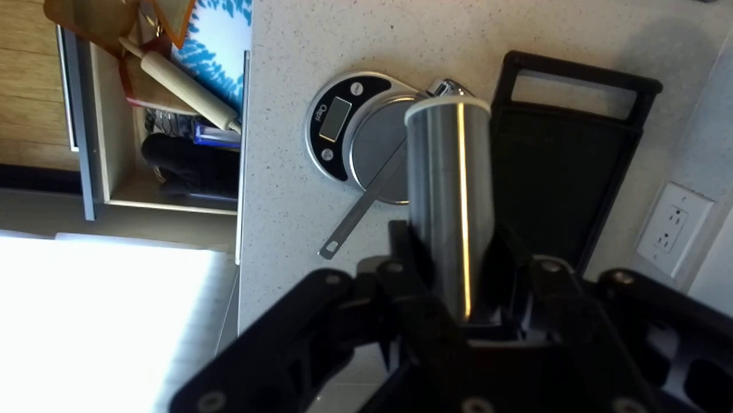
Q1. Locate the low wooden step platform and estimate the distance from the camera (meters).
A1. I can't tell, because I don't see any low wooden step platform.

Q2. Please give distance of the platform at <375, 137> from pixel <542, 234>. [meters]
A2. Best guess: 0.310 m.

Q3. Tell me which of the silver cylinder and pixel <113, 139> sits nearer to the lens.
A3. The silver cylinder, I think.

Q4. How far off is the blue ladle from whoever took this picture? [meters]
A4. I'd need a view that shows the blue ladle, and this one doesn't.

